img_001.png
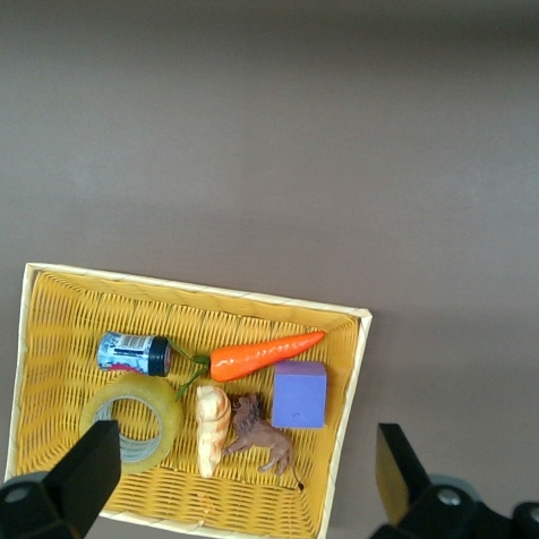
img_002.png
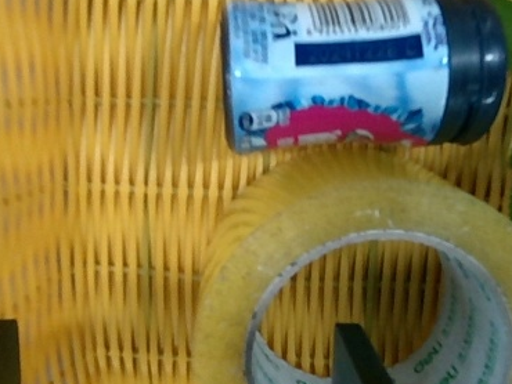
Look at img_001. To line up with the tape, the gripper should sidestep left.
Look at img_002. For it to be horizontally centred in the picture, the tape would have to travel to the left.
